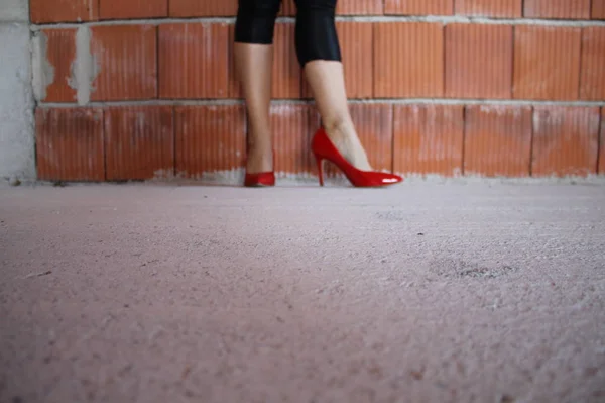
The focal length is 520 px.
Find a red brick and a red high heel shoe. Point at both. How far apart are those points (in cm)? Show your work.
Red brick: pixel (357, 58), depth ≈ 151.0 cm
Red high heel shoe: pixel (345, 167), depth ≈ 139.6 cm
Gap across the image ≈ 32.5 cm
Depth gap = 151.0 - 139.6 = 11.4 cm
Total distance = √(gap across the image² + depth gap²) = √(32.5² + 11.4²) = 34.4 cm
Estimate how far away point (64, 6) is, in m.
1.560
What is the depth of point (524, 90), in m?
1.521
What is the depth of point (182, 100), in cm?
155.4
